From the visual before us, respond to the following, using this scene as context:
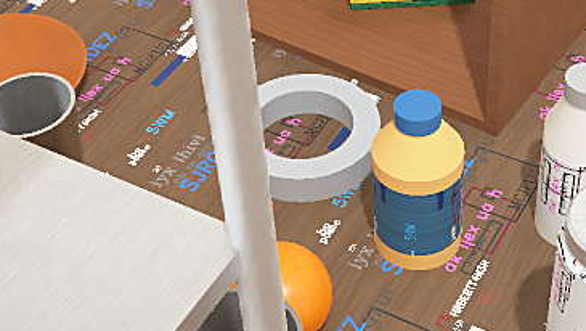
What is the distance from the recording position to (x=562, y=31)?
0.877 meters

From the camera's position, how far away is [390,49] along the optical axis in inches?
35.73

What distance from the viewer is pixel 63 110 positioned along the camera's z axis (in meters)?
0.797

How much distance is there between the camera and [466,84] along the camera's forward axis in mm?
870

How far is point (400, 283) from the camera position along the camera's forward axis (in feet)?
2.454

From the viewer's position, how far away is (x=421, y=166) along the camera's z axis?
0.693m

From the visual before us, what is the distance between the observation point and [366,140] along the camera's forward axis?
2.667 ft

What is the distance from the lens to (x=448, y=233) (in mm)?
738

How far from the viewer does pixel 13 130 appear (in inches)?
31.62
